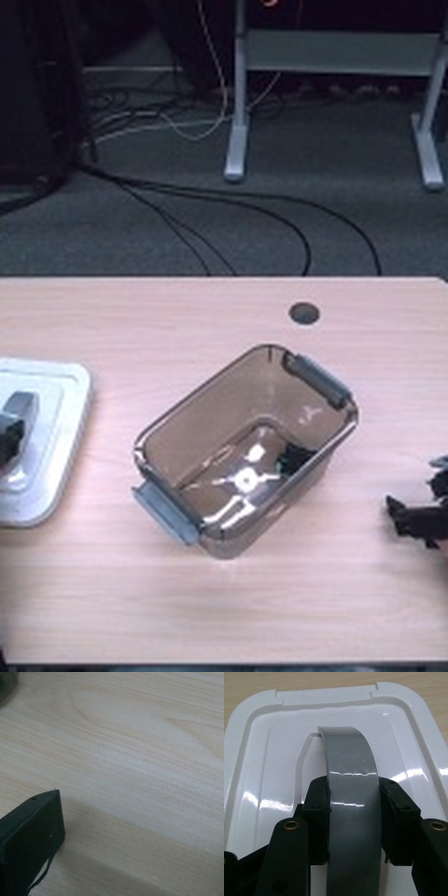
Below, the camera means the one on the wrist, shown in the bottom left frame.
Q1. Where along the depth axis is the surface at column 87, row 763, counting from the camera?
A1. Roughly 11.9 centimetres

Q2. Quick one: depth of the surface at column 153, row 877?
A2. Roughly 8.8 centimetres

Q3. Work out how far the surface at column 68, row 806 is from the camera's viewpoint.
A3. Roughly 10.9 centimetres

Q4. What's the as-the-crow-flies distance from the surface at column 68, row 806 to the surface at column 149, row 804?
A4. Roughly 4.2 centimetres

